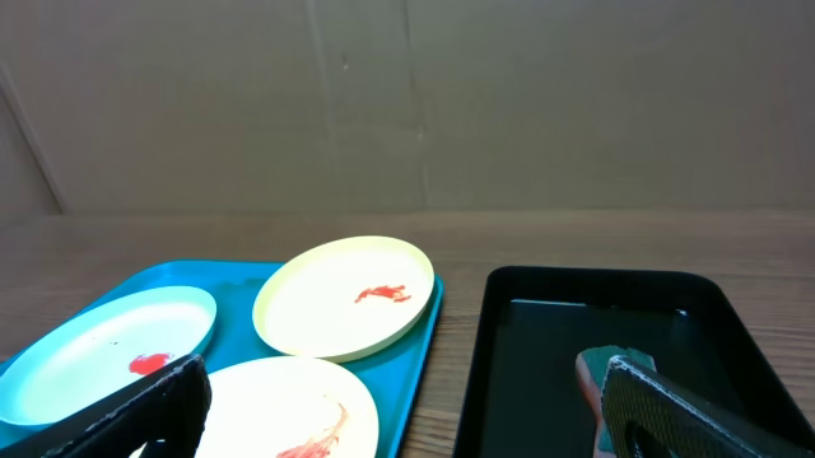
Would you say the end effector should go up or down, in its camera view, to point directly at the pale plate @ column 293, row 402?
down
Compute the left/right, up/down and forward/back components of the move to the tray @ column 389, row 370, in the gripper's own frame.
left: 1.4 centimetres, down: 18.1 centimetres, forward: 19.2 centimetres
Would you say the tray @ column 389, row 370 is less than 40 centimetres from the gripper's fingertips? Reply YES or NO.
YES
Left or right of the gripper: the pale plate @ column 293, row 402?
left
